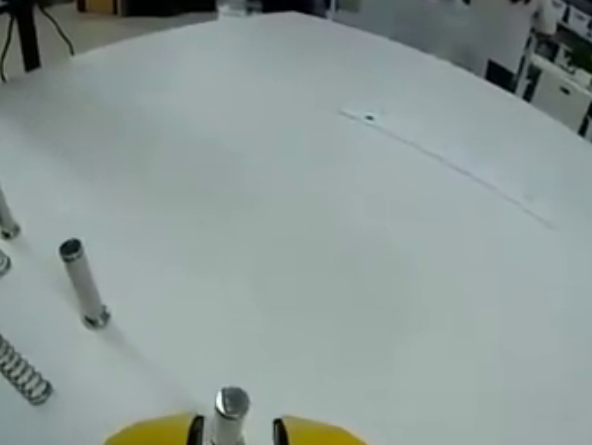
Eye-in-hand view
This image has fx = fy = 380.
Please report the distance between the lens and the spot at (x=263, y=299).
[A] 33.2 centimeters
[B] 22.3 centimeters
B
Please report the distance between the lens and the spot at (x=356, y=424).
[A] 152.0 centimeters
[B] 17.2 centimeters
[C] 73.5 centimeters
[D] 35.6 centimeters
B
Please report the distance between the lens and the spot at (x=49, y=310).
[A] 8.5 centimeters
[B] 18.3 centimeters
B
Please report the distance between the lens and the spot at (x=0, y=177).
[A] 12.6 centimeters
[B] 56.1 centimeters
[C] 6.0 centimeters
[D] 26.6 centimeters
D
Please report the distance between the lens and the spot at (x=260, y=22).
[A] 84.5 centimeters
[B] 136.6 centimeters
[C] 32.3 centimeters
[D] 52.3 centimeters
A
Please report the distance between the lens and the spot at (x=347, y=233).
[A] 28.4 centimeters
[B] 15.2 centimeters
A
